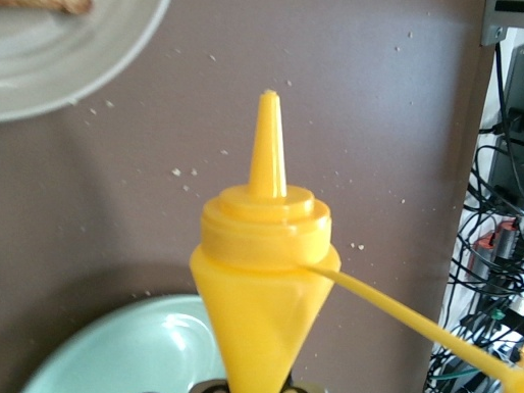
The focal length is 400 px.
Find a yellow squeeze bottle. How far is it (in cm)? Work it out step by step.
Location: (266, 228)
Endpoints: (193, 254), (323, 302)
Span in pixels = sqrt((323 - 193)^2 + (302 - 254)^2) = 139 px
Actual span ≈ 3.9 cm
Depth = focal length * actual span / span in pixels = 400 * 3.9 / 139 = 11.2 cm
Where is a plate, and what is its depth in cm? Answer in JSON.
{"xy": [33, 61], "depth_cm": 18.9}
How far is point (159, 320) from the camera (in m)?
0.31
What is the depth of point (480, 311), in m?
0.82
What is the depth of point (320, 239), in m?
0.11
